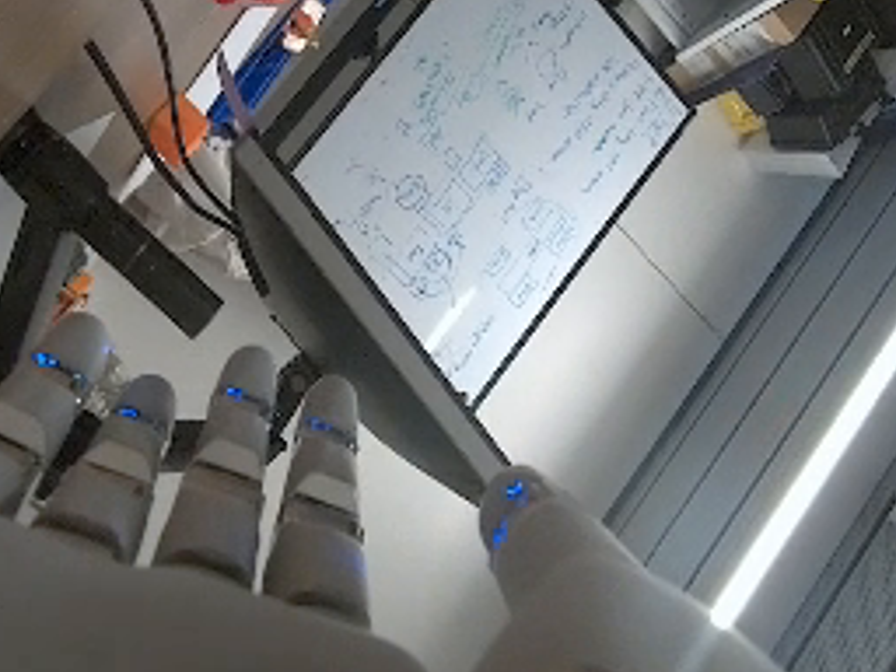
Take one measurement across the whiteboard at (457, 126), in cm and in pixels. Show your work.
True size ≈ 74.2 cm
Endpoints: (382, 65), (597, 239)
Size in pixels = √((597 − 382)² + (239 − 65)²) = 277 px
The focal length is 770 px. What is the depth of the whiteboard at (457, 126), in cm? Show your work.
Distance from the camera = focal length × true size / size in pixels = 770 × 74.2 / 277 = 206.3 cm
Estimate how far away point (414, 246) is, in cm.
205.9
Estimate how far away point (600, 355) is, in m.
2.43
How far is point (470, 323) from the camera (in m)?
2.12
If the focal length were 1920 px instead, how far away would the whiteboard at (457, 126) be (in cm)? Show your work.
Distance from the camera = focal length × true size / size in pixels = 1920 × 74.2 / 277 = 514.3 cm
